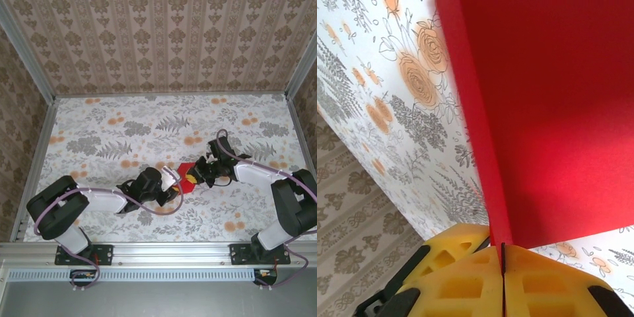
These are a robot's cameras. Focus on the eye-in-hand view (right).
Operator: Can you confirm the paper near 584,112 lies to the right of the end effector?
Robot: yes
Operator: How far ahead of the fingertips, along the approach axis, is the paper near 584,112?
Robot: About 1.0 inches, forward only.
